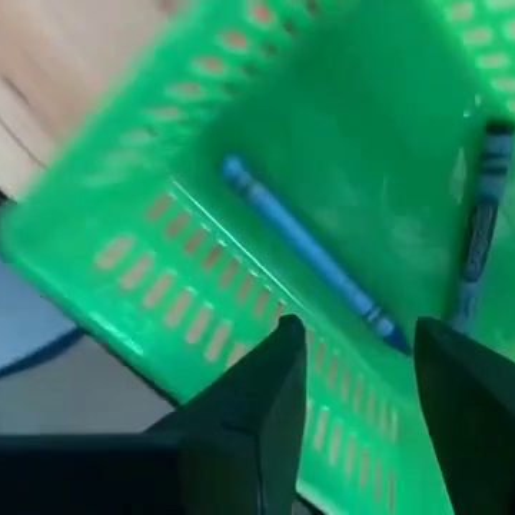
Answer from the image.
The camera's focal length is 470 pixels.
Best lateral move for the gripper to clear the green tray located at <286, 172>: right.
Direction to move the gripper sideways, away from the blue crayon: right.
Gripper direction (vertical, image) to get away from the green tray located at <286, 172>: down.
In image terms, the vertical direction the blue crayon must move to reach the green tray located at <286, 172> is up.
